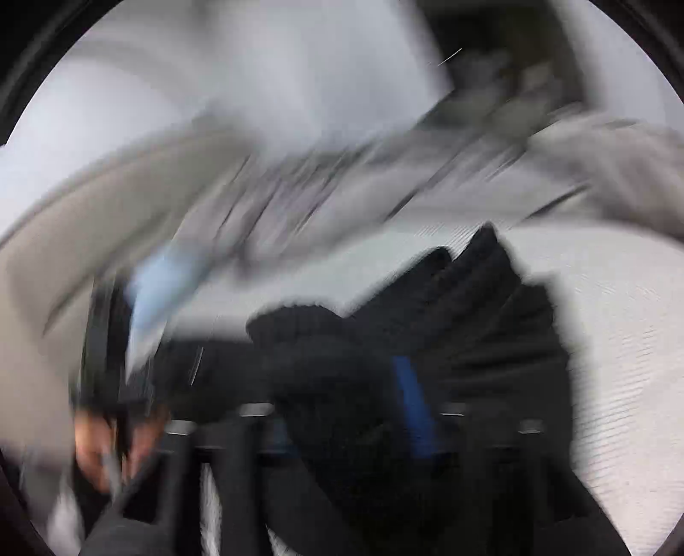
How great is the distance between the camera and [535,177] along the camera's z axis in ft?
1.410

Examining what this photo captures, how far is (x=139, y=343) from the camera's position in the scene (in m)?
0.606

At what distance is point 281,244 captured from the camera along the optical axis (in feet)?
2.391

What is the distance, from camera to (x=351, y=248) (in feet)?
2.096

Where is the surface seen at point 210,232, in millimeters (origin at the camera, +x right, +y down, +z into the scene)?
(-534, -227, 873)

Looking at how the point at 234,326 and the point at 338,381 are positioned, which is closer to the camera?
the point at 338,381

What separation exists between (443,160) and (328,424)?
0.684 m

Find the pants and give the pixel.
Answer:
(462, 308)

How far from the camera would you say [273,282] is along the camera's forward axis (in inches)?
24.86

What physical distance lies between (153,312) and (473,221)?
3.317 feet

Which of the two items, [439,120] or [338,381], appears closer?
[338,381]

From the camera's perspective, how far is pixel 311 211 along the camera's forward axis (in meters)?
0.748

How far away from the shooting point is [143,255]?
1103 mm

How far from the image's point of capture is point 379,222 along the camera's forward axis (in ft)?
2.282

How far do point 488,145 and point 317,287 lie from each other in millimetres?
554

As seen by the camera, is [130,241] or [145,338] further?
[130,241]

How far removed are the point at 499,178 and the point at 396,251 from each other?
0.299 metres

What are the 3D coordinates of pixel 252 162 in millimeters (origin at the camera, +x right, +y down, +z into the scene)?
(-408, -538, 939)
